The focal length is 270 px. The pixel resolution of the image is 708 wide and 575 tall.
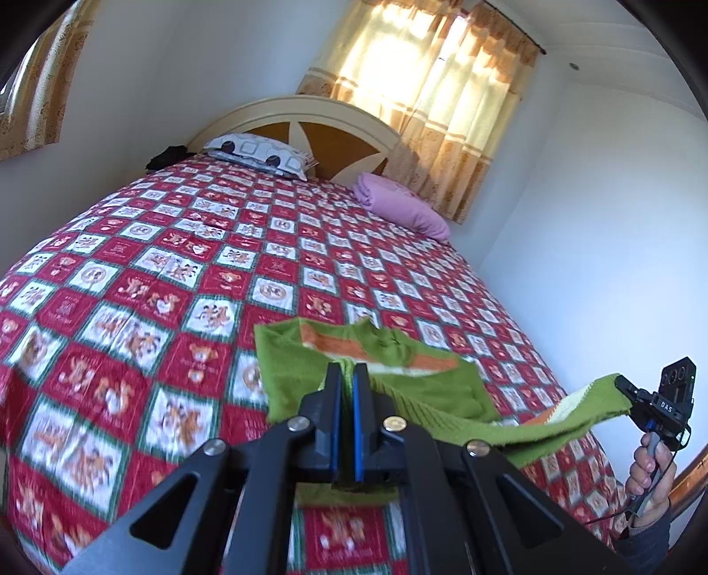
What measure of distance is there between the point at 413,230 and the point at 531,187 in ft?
4.328

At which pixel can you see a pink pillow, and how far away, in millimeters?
[398, 206], 1240 millimeters

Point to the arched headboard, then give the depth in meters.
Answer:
(310, 128), 1.308 meters

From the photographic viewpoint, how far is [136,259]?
1.204 feet

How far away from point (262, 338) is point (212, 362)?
2.86 inches

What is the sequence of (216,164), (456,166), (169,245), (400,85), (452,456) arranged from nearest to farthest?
(452,456) < (169,245) < (216,164) < (400,85) < (456,166)

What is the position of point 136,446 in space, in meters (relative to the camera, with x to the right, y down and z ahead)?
(-0.200, 0.138, 0.175)

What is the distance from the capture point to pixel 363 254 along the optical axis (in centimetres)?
77.6

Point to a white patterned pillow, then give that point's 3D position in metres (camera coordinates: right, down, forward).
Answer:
[261,155], at (-0.397, -0.694, 1.111)

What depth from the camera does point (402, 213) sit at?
1.249 m

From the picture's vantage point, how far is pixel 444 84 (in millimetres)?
1211

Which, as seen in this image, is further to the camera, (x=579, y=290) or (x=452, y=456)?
(x=579, y=290)

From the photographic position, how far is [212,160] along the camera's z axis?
1.039 meters

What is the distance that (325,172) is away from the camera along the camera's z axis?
4.833 ft

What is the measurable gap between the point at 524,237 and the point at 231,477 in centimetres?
219.8

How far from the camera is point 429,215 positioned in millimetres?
1308

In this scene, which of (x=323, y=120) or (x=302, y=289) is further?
(x=323, y=120)

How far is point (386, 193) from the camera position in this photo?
1250mm

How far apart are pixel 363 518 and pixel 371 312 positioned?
0.386 meters

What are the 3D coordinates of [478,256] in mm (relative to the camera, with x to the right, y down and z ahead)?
(1084, -374, 2013)
